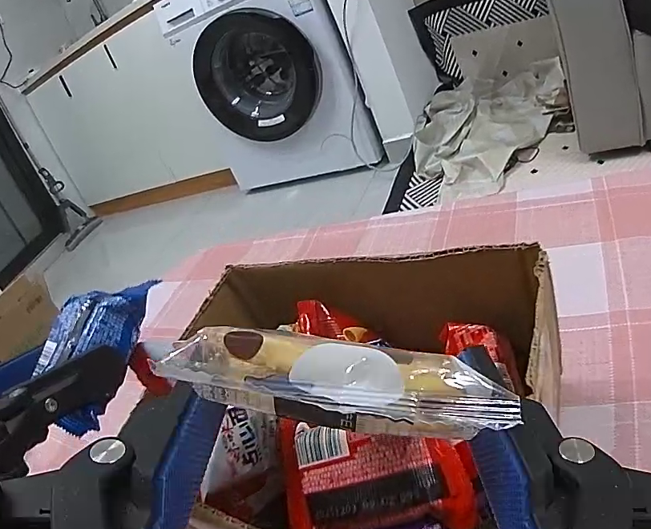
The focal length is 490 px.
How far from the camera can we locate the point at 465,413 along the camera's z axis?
8.8cm

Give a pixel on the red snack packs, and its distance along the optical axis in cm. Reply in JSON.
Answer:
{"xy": [374, 466], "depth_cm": 16.9}

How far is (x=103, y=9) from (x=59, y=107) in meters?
0.608

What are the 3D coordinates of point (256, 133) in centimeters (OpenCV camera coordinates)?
(-24.9, -47.1, 172.9)

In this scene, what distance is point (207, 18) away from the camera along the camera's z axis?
60.03 inches

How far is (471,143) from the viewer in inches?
60.02

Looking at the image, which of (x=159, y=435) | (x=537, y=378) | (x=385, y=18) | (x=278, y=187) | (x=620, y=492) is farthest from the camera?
(x=278, y=187)

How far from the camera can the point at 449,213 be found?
1.544ft

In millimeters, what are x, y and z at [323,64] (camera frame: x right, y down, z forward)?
(-9, -651, 1521)

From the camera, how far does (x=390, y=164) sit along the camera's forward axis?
170.6 cm

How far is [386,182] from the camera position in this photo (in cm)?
160.8

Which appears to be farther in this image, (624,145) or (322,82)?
(322,82)

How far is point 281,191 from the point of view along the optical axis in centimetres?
189.1

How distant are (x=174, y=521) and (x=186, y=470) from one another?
1.1 centimetres

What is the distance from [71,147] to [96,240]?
53.0cm

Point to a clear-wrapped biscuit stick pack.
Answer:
[334, 377]

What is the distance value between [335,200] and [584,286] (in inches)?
53.33

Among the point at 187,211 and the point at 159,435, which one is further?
the point at 187,211

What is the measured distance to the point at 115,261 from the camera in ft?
6.629
